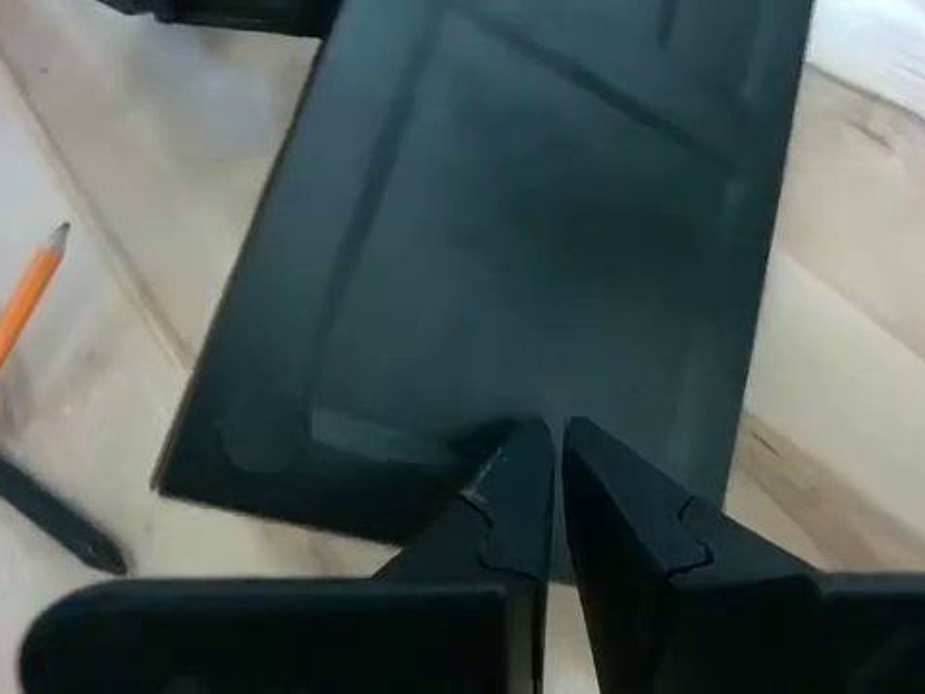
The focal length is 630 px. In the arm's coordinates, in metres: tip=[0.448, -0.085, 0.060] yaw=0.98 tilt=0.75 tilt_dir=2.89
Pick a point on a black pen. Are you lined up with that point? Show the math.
Black pen: at (58, 527)
Spot straight below the gripper: (622, 494)
Error right in the image ≈ -0.185 m
Error up in the image ≈ -0.008 m
Image right, in the arm's axes = (cos(yaw), sin(yaw)) = (cos(0.98), sin(0.98)) = (0.557, 0.830)
Image up, in the arm's axes = (-sin(yaw), cos(yaw)) = (-0.830, 0.557)
Move = error right * image right + error up * image up = -0.185 * (0.557, 0.830) + (-0.008) * (-0.830, 0.557) = (-0.096, -0.158) m
Goal = tip + move = (0.448, -0.085) + (-0.096, -0.158) = (0.352, -0.243) m
Distance to move = sqrt((-0.096)^2 + (-0.158)^2) = 0.185 m
Lined up (within 0.02 m)? 0.185 >= 0.02, so no
